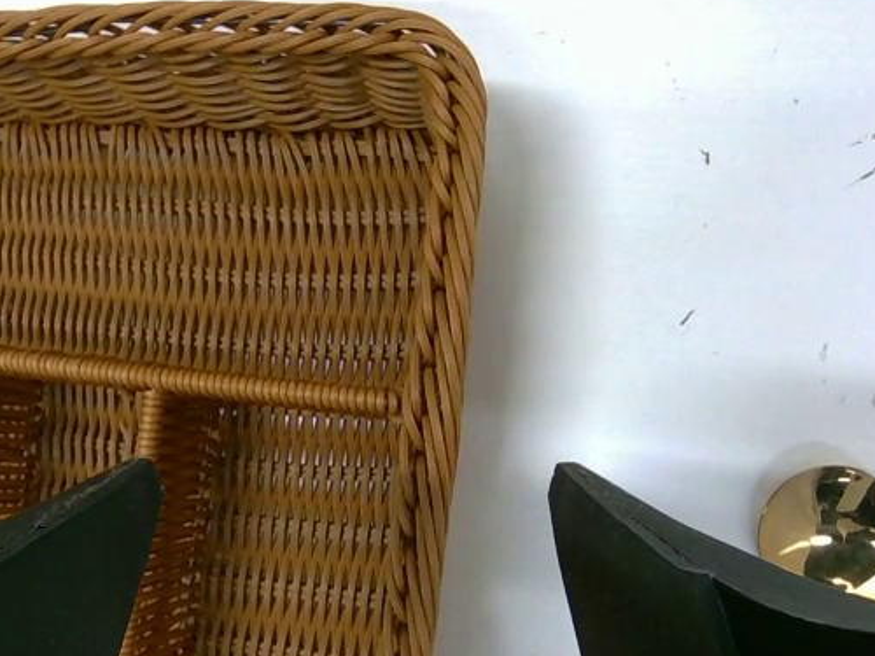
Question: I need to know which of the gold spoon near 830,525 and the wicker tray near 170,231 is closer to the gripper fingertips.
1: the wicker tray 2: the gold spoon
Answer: 2

